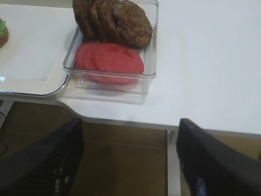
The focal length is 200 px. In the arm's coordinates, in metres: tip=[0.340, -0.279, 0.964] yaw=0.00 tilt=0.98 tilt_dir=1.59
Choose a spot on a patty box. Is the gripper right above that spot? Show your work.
Patty box: pixel (110, 87)
Where the gripper would land: (133, 181)
Error right in the picture ~ -0.037 m
Error up in the picture ~ 0.136 m
Picture right, in the arm's axes = (cos(yaw), sin(yaw)) = (cos(0.00), sin(0.00)) = (1.000, 0.000)
Picture up, in the arm's axes = (-sin(yaw), cos(yaw)) = (0.000, 1.000)
Move = error right * picture right + error up * picture up = -0.037 * (1.000, 0.000) + 0.136 * (0.000, 1.000) = (-0.037, 0.136) m
Target = tip + move = (0.340, -0.279) + (-0.037, 0.136) = (0.303, -0.143) m
Distance to move = sqrt((-0.037)**2 + 0.136**2) = 0.141 m
Lined up (within 0.02 m)? 0.141 >= 0.02, so no
